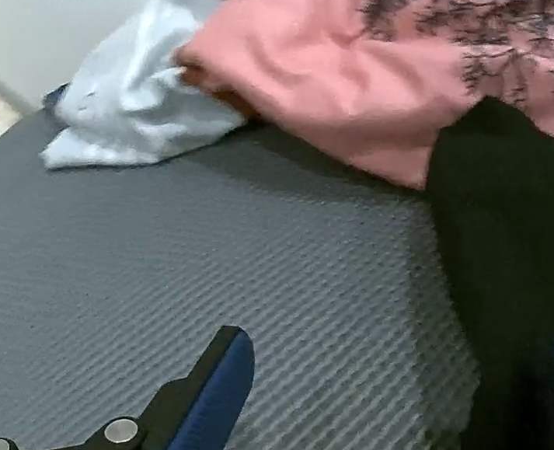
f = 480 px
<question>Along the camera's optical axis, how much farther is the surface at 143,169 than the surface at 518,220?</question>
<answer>approx. 6.3 in</answer>
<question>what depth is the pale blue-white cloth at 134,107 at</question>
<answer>approx. 11.2 in</answer>
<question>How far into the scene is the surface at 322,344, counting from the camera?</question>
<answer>approx. 7.4 in</answer>
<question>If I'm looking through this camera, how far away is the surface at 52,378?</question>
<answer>approx. 7.5 in</answer>
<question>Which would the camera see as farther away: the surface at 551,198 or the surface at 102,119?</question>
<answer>the surface at 102,119</answer>
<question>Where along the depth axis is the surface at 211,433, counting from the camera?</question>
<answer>approx. 3.6 in</answer>
